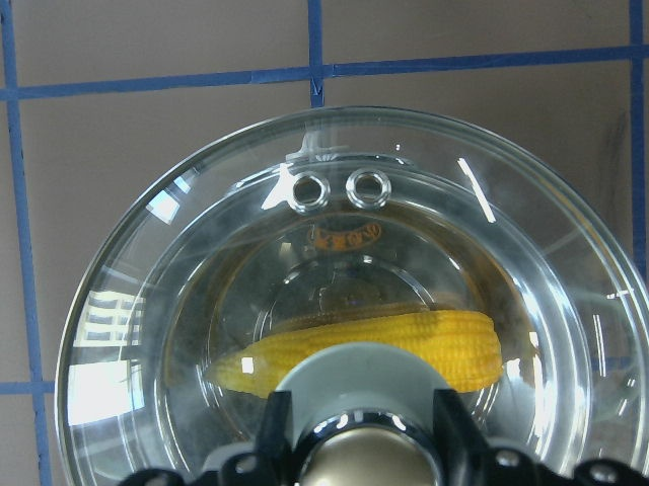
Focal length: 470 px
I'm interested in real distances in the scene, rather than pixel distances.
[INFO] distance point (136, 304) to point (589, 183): 32.6cm
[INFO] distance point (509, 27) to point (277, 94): 18.2cm
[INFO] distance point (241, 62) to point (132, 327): 22.5cm
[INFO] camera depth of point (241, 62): 36.1cm
